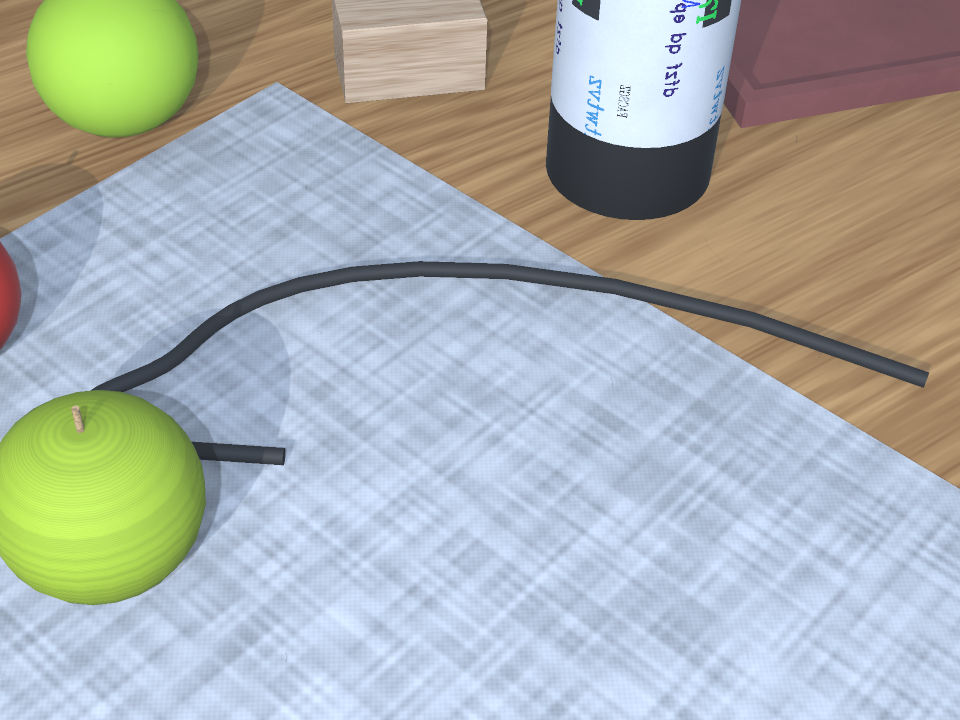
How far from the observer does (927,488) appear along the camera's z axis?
566mm

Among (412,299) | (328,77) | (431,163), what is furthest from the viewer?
(328,77)

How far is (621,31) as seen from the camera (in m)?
0.605

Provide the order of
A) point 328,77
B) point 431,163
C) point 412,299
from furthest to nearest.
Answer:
point 328,77 > point 431,163 > point 412,299

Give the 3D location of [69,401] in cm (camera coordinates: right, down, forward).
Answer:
(-13.5, 1.4, 49.8)

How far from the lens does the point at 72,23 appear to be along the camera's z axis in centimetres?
65.4

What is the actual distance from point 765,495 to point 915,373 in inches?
3.49

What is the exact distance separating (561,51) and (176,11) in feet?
0.577

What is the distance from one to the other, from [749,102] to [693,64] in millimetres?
101

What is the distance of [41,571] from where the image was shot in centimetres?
48.3

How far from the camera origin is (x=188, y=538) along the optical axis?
19.76 inches

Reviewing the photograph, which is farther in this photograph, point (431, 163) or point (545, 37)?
point (545, 37)

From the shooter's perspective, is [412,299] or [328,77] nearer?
[412,299]

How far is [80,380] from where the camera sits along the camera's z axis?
0.593m

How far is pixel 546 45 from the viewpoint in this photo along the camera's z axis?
766mm

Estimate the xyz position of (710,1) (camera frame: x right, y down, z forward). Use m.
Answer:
(0.091, -0.141, 0.599)

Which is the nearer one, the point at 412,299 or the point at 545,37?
the point at 412,299

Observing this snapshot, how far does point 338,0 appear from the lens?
2.346 ft

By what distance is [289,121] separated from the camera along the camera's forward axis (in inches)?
28.12

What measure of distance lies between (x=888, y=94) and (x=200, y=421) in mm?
374

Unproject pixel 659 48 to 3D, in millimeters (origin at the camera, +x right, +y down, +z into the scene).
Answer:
(72, -125, 608)

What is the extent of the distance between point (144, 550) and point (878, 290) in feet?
1.086

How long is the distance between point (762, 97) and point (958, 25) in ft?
0.468
